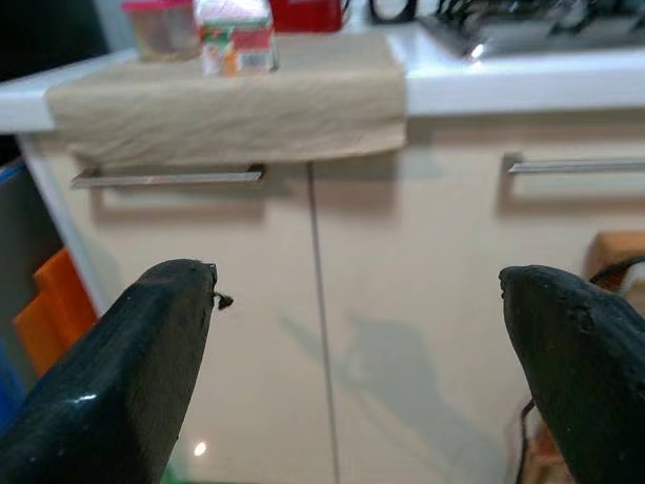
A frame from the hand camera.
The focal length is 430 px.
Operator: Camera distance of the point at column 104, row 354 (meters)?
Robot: Approximately 0.062 m.
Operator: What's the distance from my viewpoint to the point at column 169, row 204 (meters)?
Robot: Estimated at 0.467 m.
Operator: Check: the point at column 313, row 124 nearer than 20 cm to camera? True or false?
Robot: False.
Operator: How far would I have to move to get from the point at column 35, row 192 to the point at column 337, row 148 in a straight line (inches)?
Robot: I'd say 14.2 in.
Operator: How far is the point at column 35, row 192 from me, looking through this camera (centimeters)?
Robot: 49.3 cm or so.
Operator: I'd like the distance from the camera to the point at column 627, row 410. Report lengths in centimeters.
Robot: About 6.0 cm.
